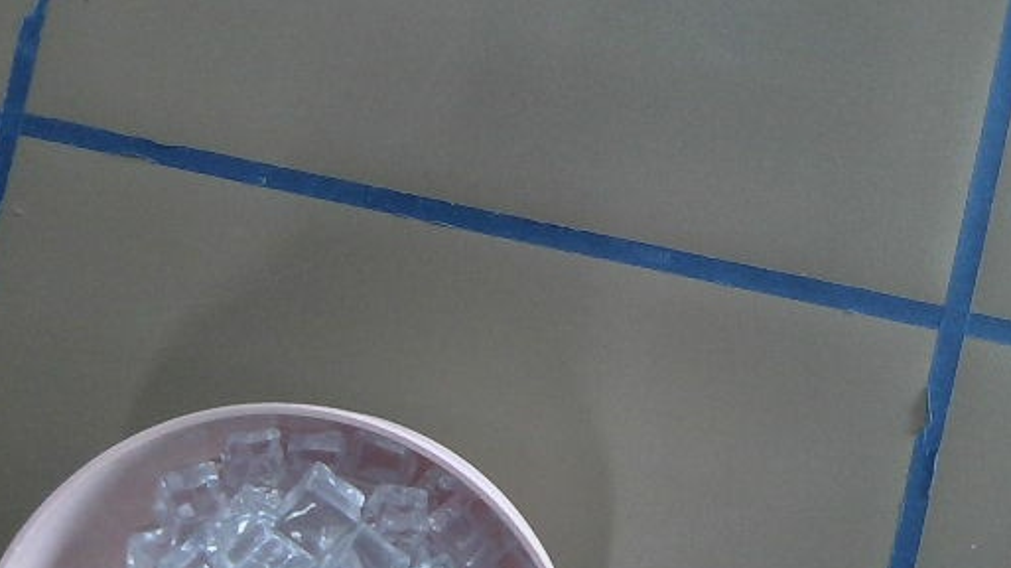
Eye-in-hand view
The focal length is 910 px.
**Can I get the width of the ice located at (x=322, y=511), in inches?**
1.0 in

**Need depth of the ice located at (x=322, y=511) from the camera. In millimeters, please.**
313 mm

